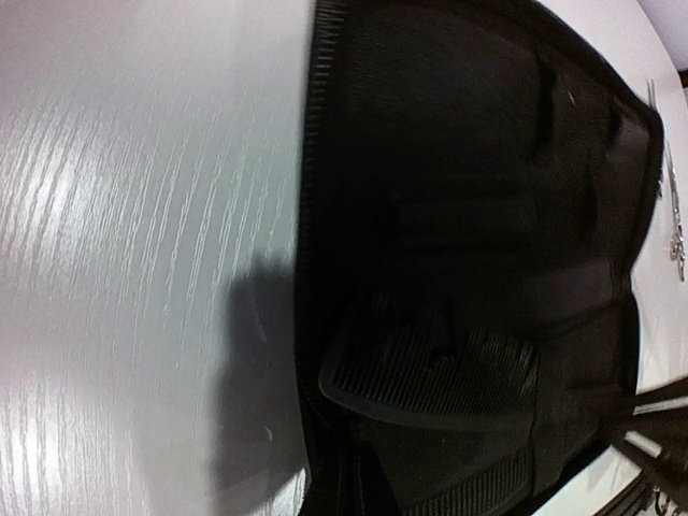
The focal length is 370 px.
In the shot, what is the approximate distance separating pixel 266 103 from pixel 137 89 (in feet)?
0.119

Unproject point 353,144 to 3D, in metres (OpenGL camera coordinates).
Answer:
(0.005, 0.030, -0.093)

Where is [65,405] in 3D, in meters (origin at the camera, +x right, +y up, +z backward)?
(-0.069, -0.037, -0.071)

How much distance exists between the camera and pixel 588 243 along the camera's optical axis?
5.81 inches

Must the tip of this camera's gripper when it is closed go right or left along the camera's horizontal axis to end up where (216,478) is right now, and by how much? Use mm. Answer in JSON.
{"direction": "left", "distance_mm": 36}

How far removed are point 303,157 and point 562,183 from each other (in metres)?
0.116

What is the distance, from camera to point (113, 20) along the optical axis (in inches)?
3.01

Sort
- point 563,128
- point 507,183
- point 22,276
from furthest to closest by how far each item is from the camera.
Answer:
1. point 563,128
2. point 507,183
3. point 22,276

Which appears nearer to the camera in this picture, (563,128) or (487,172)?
(487,172)

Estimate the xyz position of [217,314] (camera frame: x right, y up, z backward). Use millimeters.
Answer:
(-30, -14, -91)

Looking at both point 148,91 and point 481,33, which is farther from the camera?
point 481,33

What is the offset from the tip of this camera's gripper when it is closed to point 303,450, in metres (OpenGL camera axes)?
(-0.012, -0.003, -0.008)

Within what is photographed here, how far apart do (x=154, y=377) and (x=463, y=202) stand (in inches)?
3.95

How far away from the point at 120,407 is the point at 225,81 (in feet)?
0.302

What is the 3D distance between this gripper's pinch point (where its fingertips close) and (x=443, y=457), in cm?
3.6

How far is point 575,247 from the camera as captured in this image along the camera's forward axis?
5.53 inches

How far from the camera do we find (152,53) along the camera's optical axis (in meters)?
0.082

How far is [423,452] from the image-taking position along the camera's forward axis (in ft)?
0.329

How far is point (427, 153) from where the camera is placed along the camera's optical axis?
0.101m

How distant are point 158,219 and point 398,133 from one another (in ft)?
0.222

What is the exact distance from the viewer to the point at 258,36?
0.096 m

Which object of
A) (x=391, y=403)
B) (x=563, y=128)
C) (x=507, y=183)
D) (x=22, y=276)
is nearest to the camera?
(x=22, y=276)

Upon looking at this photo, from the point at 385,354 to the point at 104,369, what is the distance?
73 millimetres

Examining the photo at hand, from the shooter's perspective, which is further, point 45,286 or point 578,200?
point 578,200

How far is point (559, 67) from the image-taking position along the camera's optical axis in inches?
5.98

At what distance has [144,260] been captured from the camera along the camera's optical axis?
83 mm

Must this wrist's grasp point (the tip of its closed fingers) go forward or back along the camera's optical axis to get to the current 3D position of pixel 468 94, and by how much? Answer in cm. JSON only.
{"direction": "forward", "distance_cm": 1.9}
